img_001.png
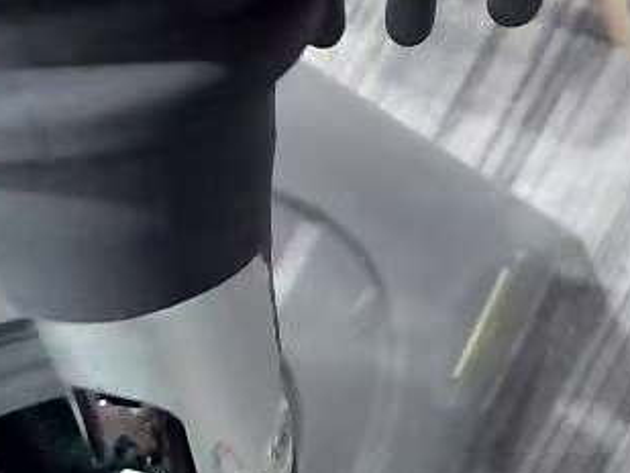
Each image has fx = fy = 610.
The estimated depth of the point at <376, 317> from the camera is 36.1 cm.
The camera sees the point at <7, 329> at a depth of 19.1 cm.
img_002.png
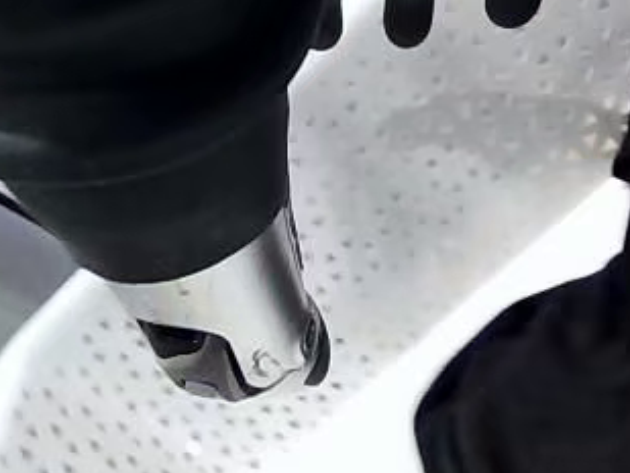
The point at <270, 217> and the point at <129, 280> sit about 1.7 cm from each other.
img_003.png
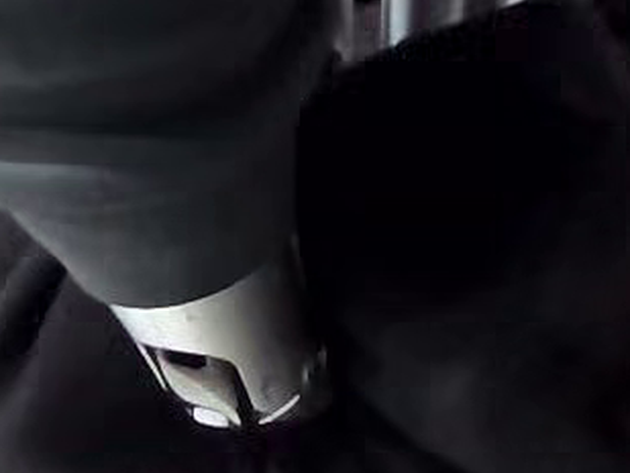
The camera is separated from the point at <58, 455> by 9.4 cm.
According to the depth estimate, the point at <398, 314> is 8.4 cm from the camera.
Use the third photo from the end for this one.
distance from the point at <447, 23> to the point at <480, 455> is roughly 47.1 cm
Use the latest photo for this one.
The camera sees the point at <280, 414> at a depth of 9.3 cm.
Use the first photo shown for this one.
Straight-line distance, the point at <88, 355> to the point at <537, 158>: 61.6 cm.
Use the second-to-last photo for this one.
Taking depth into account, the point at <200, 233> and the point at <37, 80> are 2.3 cm apart.
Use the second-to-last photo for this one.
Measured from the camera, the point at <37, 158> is 5.4 cm away.
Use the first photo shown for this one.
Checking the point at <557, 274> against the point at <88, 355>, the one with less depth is the point at <88, 355>.
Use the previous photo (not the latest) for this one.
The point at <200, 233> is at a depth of 6.7 cm.
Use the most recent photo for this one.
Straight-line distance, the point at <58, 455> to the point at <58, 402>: 0.7 cm.
